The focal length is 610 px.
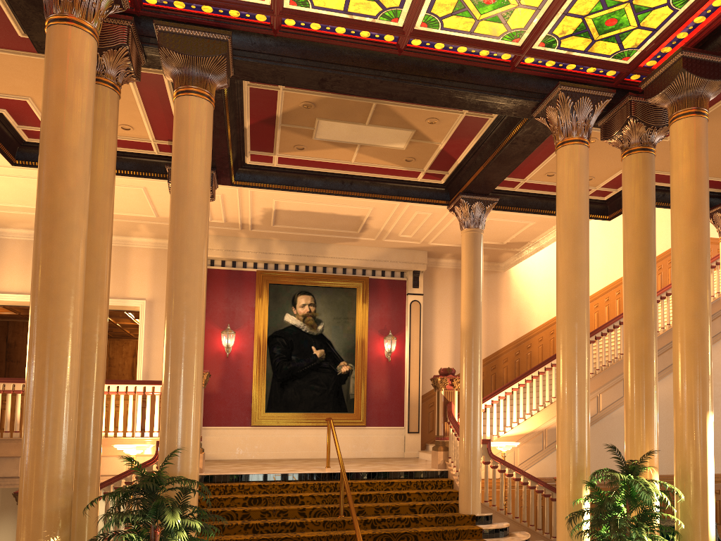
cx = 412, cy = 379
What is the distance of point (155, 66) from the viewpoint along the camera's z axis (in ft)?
20.2

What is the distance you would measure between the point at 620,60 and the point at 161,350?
1052 centimetres

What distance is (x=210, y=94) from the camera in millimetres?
5734

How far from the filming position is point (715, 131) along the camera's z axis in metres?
8.13

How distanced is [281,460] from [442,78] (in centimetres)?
866

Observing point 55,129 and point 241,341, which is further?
point 241,341

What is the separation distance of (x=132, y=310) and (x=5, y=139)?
5822 millimetres

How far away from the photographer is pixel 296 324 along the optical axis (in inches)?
542

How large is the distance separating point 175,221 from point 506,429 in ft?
23.4

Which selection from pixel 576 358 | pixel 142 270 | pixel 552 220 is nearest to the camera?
pixel 576 358

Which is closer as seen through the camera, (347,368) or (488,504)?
(488,504)

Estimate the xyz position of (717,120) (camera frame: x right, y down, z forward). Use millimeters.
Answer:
(3916, -3316, 7846)

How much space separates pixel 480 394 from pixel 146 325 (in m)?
7.88

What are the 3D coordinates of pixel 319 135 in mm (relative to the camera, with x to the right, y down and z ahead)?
(-1253, -3293, 8264)

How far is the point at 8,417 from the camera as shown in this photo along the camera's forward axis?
29.9ft

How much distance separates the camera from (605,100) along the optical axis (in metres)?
6.57

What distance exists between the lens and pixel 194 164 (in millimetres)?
5592

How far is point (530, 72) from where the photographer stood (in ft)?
21.8

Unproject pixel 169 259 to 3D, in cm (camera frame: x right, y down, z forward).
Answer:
(-219, -109, 555)

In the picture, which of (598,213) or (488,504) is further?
(598,213)

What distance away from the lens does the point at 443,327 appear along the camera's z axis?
14884 mm

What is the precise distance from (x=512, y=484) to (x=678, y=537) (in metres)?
5.23

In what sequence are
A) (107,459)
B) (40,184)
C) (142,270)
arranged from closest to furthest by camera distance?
(40,184), (107,459), (142,270)
